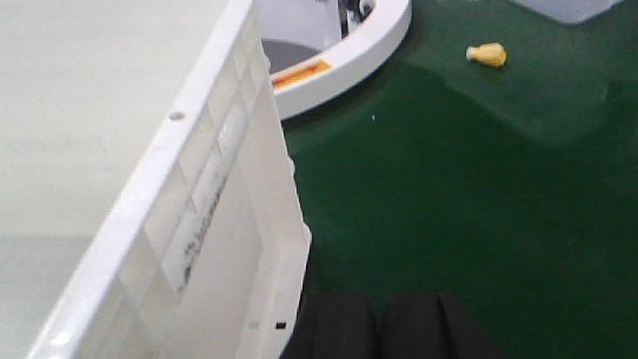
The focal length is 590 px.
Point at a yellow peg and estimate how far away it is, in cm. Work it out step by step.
Location: (485, 55)
Opposite edges: (466, 54), (506, 54)
Span in pixels = 506 - 466 = 40 px
Physical span ≈ 4.5 cm
Depth = focal length × physical span / span in pixels = 590 × 4.5 / 40 = 66.4 cm
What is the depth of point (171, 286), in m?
0.240
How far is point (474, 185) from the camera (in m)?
0.519
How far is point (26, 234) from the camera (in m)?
0.480
